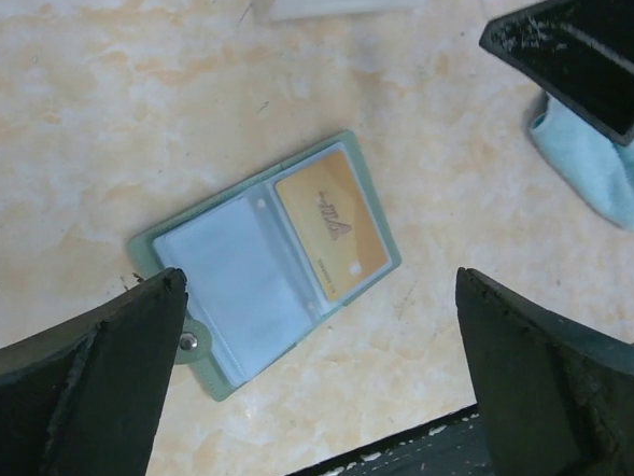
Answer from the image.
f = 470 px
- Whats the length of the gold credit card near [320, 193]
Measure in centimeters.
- about 8.5 centimeters
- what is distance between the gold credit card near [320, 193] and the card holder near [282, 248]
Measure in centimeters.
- about 4.3 centimeters
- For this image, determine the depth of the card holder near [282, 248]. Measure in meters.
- about 0.281 meters
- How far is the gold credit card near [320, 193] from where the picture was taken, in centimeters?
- about 29.5 centimeters
